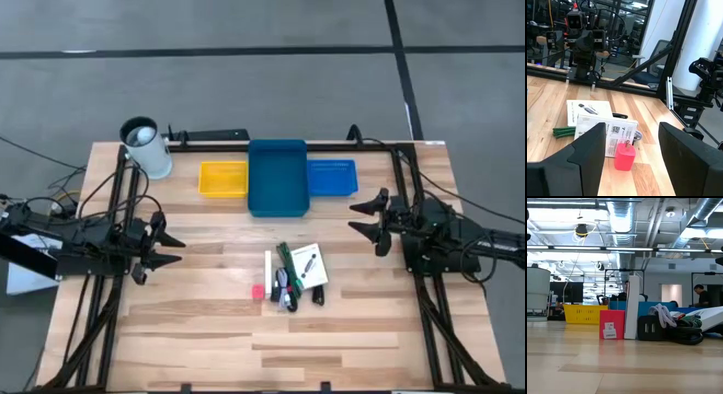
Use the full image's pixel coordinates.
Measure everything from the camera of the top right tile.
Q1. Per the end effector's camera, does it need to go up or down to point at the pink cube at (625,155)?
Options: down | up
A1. down

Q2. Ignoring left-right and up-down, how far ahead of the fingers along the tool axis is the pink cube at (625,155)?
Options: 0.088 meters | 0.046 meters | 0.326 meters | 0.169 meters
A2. 0.169 meters

